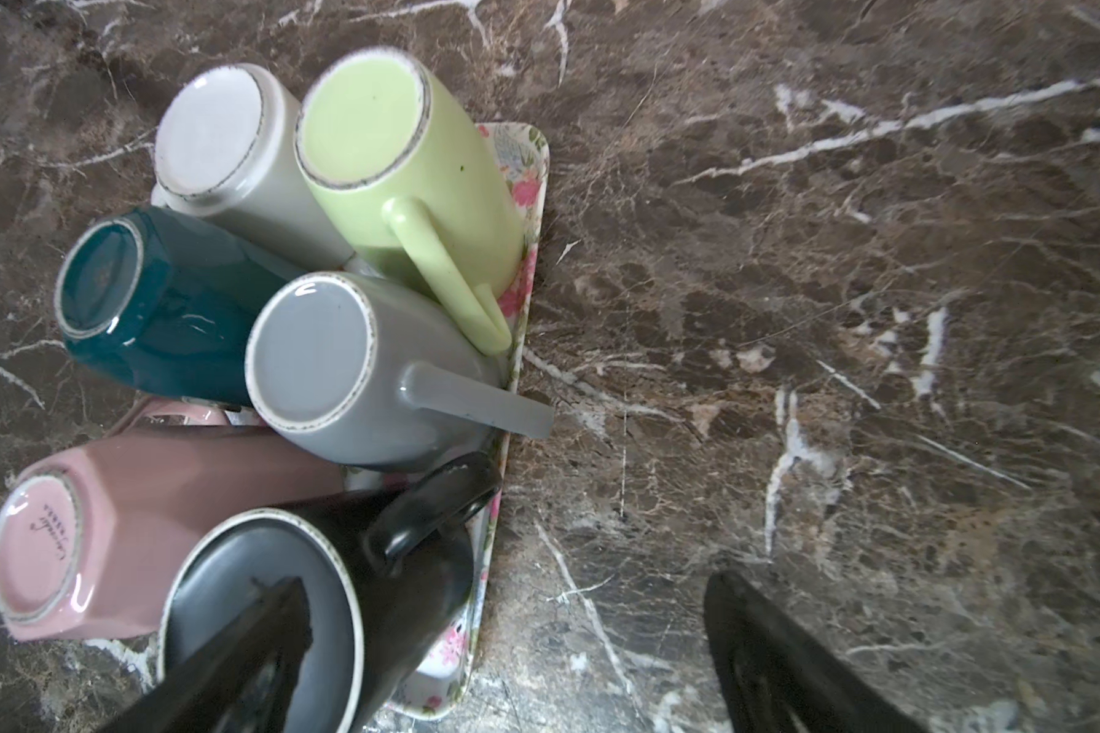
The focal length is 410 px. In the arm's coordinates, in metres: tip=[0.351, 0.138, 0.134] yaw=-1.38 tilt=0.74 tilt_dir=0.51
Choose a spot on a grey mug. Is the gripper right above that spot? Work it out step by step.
Grey mug: pixel (372, 383)
Going straight down, the gripper lands at: (570, 524)
Gap right in the image ~ -0.049 m
Gap up in the image ~ 0.051 m
Image right, in the arm's axes = (cos(yaw), sin(yaw)) = (cos(-1.38), sin(-1.38)) = (0.190, -0.982)
Image up, in the arm's axes = (-sin(yaw), cos(yaw)) = (0.982, 0.190)
Move = gap right * image right + gap up * image up = -0.049 * (0.190, -0.982) + 0.051 * (0.982, 0.190) = (0.041, 0.058) m
Target = tip + move = (0.351, 0.138) + (0.041, 0.058) = (0.392, 0.196) m
Distance to move = sqrt(0.041**2 + 0.058**2) = 0.071 m
Lined up (within 0.02 m)? 0.071 >= 0.02, so no
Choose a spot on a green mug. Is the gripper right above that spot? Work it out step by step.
Green mug: pixel (401, 173)
Going straight down, the gripper lands at: (570, 524)
Gap right in the image ~ -0.044 m
Gap up in the image ~ 0.122 m
Image right, in the arm's axes = (cos(yaw), sin(yaw)) = (cos(-1.38), sin(-1.38)) = (0.190, -0.982)
Image up, in the arm's axes = (-sin(yaw), cos(yaw)) = (0.982, 0.190)
Move = gap right * image right + gap up * image up = -0.044 * (0.190, -0.982) + 0.122 * (0.982, 0.190) = (0.111, 0.066) m
Target = tip + move = (0.351, 0.138) + (0.111, 0.066) = (0.462, 0.204) m
Distance to move = sqrt(0.111**2 + 0.066**2) = 0.129 m
Lined up (within 0.02 m)? 0.129 >= 0.02, so no
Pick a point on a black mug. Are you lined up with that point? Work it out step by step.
Black mug: pixel (377, 550)
Going straight down, the gripper lands at: (570, 524)
Gap right in the image ~ -0.055 m
Gap up in the image ~ 0.001 m
Image right, in the arm's axes = (cos(yaw), sin(yaw)) = (cos(-1.38), sin(-1.38)) = (0.190, -0.982)
Image up, in the arm's axes = (-sin(yaw), cos(yaw)) = (0.982, 0.190)
Move = gap right * image right + gap up * image up = -0.055 * (0.190, -0.982) + 0.001 * (0.982, 0.190) = (-0.009, 0.054) m
Target = tip + move = (0.351, 0.138) + (-0.009, 0.054) = (0.342, 0.192) m
Distance to move = sqrt((-0.009)**2 + 0.054**2) = 0.055 m
Lined up (within 0.02 m)? 0.055 >= 0.02, so no
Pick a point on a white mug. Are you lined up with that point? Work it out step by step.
White mug: pixel (225, 163)
Going straight down, the gripper lands at: (570, 524)
Gap right in the image ~ -0.150 m
Gap up in the image ~ 0.160 m
Image right, in the arm's axes = (cos(yaw), sin(yaw)) = (cos(-1.38), sin(-1.38)) = (0.190, -0.982)
Image up, in the arm's axes = (-sin(yaw), cos(yaw)) = (0.982, 0.190)
Move = gap right * image right + gap up * image up = -0.150 * (0.190, -0.982) + 0.160 * (0.982, 0.190) = (0.129, 0.178) m
Target = tip + move = (0.351, 0.138) + (0.129, 0.178) = (0.480, 0.316) m
Distance to move = sqrt(0.129**2 + 0.178**2) = 0.220 m
Lined up (within 0.02 m)? 0.220 >= 0.02, so no
